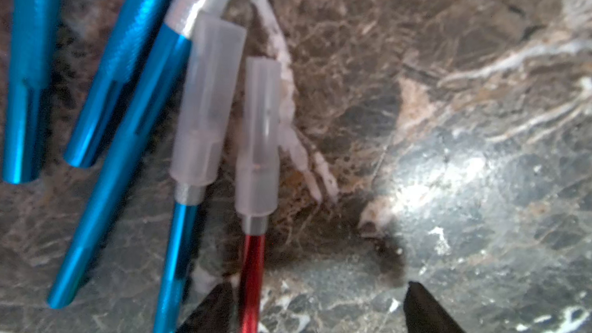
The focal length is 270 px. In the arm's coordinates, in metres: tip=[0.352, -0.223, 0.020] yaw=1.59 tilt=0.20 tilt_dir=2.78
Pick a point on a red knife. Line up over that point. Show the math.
Red knife: pixel (250, 306)
Spot straight below the gripper: (316, 287)
Offset right in the picture ≈ -0.023 m
Offset up in the picture ≈ 0.000 m
Picture right, in the arm's axes = (cos(yaw), sin(yaw)) = (cos(1.59), sin(1.59)) = (-0.019, 1.000)
Picture up, in the arm's axes = (-sin(yaw), cos(yaw)) = (-1.000, -0.019)
Move = offset right × picture right + offset up × picture up = -0.023 × (-0.019, 1.000) + 0.000 × (-1.000, -0.019) = (0.000, -0.023) m
New position = tip + move = (0.352, -0.223) + (0.000, -0.023) = (0.352, -0.246) m
Length of the move = √(0.000² + (-0.023)²) = 0.023 m
Already lined up (within 0.02 m)? 0.023 ≥ 0.02, so no
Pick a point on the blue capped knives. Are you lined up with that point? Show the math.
Blue capped knives: pixel (126, 163)
Spot straight below the gripper: (316, 287)
Offset right in the picture ≈ -0.053 m
Offset up in the picture ≈ 0.050 m
Picture right, in the arm's axes = (cos(yaw), sin(yaw)) = (cos(1.59), sin(1.59)) = (-0.019, 1.000)
Picture up, in the arm's axes = (-sin(yaw), cos(yaw)) = (-1.000, -0.019)
Move = offset right × picture right + offset up × picture up = -0.053 × (-0.019, 1.000) + 0.050 × (-1.000, -0.019) = (-0.049, -0.054) m
New position = tip + move = (0.352, -0.223) + (-0.049, -0.054) = (0.303, -0.277) m
Length of the move = √((-0.049)² + (-0.054)²) = 0.073 m
Lined up (within 0.02 m)? 0.073 ≥ 0.02, so no
